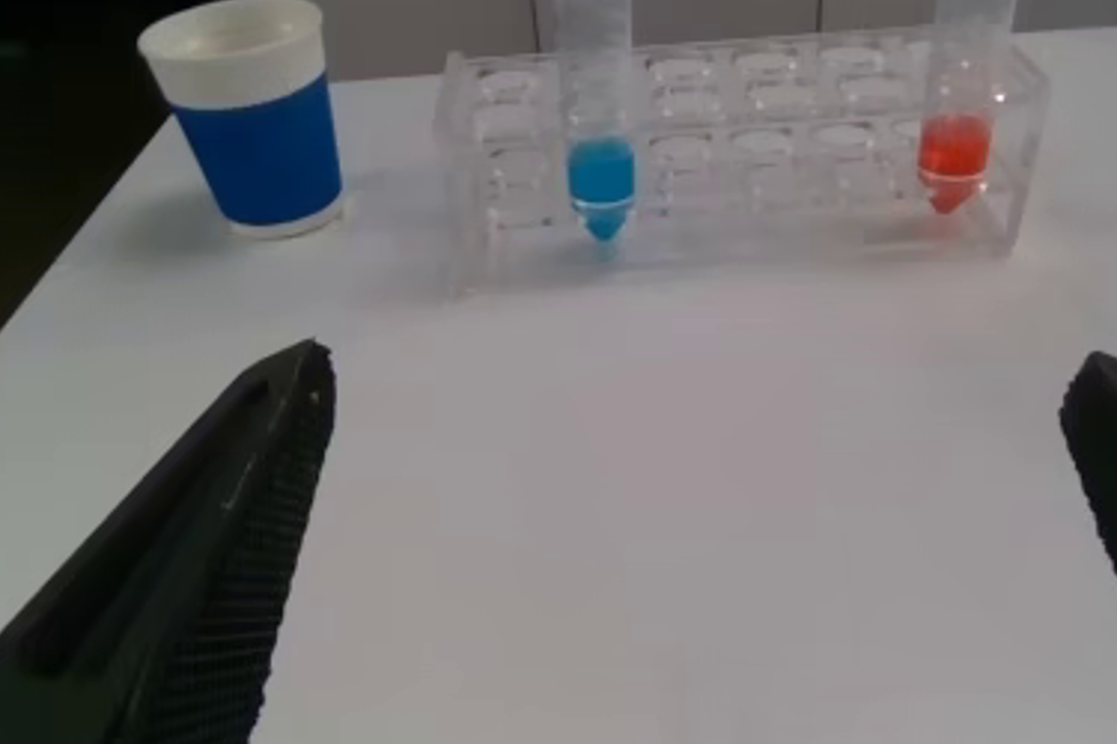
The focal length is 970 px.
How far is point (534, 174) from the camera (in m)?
0.395
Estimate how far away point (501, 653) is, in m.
0.271
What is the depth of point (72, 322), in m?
0.416
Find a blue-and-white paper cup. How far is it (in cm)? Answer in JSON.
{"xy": [239, 58], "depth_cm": 39.3}
